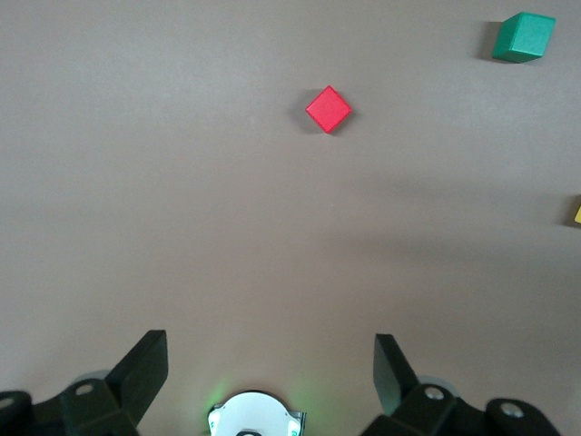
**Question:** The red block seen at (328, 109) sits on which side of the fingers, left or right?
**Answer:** To bring the tool in line with the red block seen at (328, 109), nudge it right.

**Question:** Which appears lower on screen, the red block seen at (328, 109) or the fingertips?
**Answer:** The fingertips are lower in the picture.

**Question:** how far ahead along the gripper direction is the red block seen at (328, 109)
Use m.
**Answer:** Along the gripper's pointing direction, the red block seen at (328, 109) lies ahead of the fingertips by 0.37 meters.

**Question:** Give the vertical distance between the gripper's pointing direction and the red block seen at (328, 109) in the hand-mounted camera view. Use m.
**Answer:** On the wrist cam picture, the red block seen at (328, 109) is away from where the fingers aim, vertically, by 0.19 meters up.

